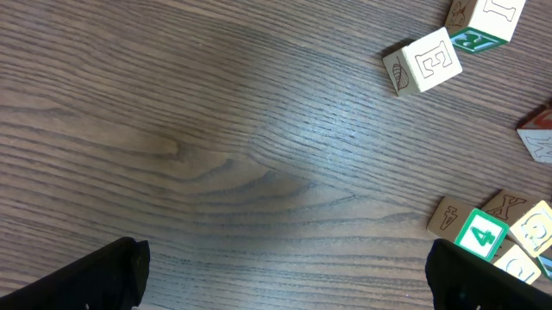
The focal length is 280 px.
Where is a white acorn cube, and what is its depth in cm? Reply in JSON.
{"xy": [423, 65], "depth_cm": 17.2}
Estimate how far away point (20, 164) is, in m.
0.19
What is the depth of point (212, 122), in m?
0.20
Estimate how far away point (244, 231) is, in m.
0.20
